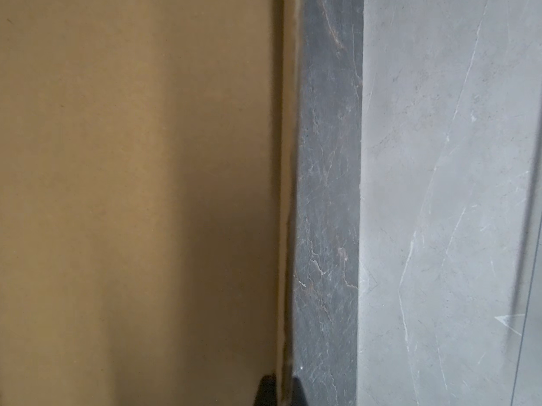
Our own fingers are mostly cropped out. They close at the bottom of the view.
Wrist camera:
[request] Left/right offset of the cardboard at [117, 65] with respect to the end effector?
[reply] Close to 5.7 cm to the left.
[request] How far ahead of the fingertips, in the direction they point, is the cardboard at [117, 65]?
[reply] 4.6 cm from the fingertips.
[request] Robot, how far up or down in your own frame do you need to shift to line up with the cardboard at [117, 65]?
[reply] That's 8.9 cm up, gripper frame.
